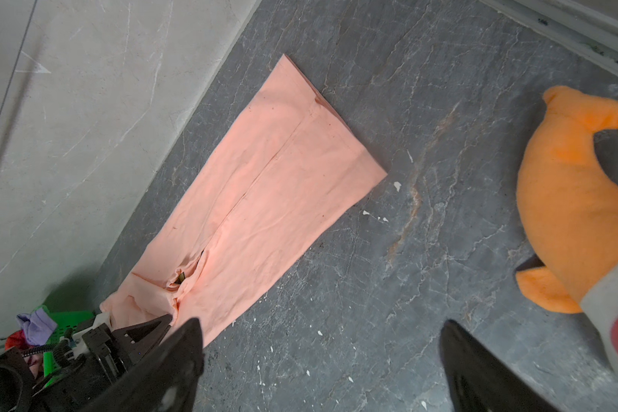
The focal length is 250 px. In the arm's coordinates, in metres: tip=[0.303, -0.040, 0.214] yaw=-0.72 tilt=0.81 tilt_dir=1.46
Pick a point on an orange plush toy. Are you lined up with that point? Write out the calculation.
Orange plush toy: at (588, 201)
Spot straight below the gripper: (419, 265)
Error right in the image ~ 0.120 m
Error up in the image ~ 0.050 m
Image right, in the arm's axes = (cos(yaw), sin(yaw)) = (cos(-0.72), sin(-0.72)) = (0.752, -0.659)
Image up, in the arm's axes = (-sin(yaw), cos(yaw)) = (0.659, 0.752)
Move = error right * image right + error up * image up = 0.120 * (0.752, -0.659) + 0.050 * (0.659, 0.752) = (0.123, -0.041) m
Goal = tip + move = (0.303, -0.040) + (0.123, -0.041) = (0.426, -0.081) m
Distance to move = sqrt(0.123**2 + (-0.041)**2) = 0.130 m
Lined up (within 0.02 m)? 0.130 >= 0.02, so no
